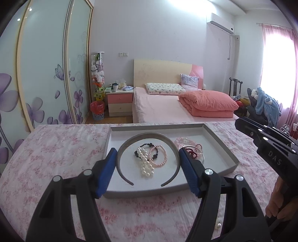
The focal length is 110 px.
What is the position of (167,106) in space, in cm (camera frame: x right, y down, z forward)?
(23.4, -18.3, 138.3)

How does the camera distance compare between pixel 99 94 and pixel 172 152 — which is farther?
pixel 99 94

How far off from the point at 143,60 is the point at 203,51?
1363 millimetres

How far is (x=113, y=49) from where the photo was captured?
1715 mm

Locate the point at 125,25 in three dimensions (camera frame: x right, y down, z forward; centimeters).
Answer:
(-42.3, -175.9, 150.6)

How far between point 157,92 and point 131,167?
5.284ft

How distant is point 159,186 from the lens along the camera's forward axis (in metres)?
0.204

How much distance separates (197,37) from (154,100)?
5.859ft

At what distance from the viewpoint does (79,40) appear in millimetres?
1185

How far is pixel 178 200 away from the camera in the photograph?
175mm

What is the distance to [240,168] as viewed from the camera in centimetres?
22.7

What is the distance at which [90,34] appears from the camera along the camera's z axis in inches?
56.54

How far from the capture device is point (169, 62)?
195.2 cm

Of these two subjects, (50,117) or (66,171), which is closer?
(66,171)

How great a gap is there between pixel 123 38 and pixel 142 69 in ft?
2.375

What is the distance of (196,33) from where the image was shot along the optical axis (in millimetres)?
1726
